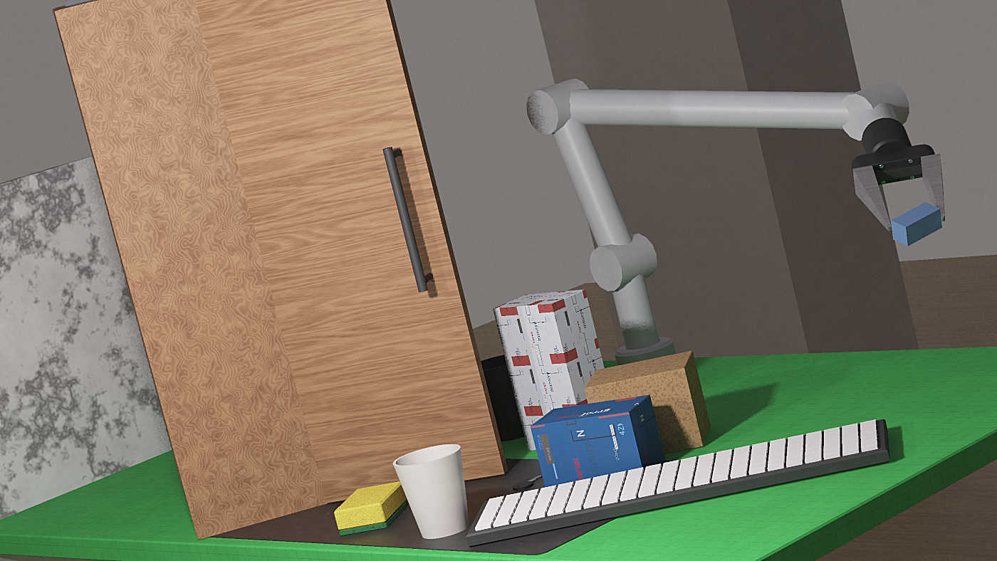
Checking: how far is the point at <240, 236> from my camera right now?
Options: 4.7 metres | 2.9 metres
2.9 metres
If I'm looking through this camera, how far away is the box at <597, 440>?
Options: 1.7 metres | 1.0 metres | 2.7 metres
2.7 metres
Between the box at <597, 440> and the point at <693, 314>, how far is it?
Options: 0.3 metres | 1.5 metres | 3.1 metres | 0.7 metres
3.1 metres
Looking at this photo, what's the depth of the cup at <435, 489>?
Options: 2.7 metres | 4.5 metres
2.7 metres
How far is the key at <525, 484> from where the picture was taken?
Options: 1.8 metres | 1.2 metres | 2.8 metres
2.8 metres
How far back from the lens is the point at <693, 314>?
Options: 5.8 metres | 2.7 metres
5.8 metres
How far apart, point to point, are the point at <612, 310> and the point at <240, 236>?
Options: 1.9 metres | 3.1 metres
3.1 metres
